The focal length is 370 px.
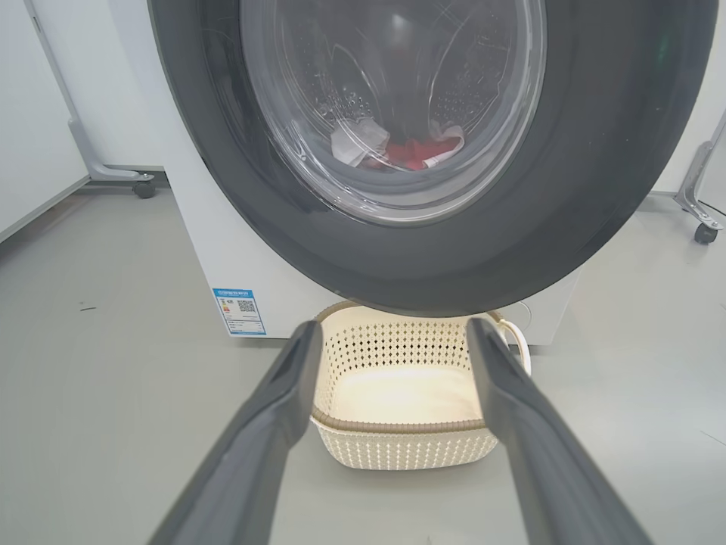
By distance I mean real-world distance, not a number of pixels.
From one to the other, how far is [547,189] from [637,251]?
79.9 centimetres

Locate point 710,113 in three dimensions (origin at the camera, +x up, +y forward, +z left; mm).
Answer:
(397, 833, -862)

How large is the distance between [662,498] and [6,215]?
1.362 metres

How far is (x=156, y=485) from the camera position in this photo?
1.576ft

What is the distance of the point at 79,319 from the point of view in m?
0.742

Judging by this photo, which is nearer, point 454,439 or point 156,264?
point 454,439

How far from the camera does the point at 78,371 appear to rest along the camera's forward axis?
0.638 meters

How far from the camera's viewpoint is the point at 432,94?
16.85 inches

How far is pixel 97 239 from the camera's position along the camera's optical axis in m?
0.966

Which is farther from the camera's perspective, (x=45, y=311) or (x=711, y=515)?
(x=45, y=311)

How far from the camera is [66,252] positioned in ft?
3.043

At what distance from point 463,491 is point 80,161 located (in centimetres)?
128.0

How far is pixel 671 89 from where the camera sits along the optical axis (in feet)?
0.609

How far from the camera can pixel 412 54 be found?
0.410 metres

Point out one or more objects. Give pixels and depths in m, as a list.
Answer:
- clothes (411, 154): 0.461 m

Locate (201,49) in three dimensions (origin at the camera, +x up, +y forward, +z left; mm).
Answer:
(216, 361, 157)

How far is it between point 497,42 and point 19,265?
110.9 centimetres

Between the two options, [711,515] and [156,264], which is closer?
[711,515]
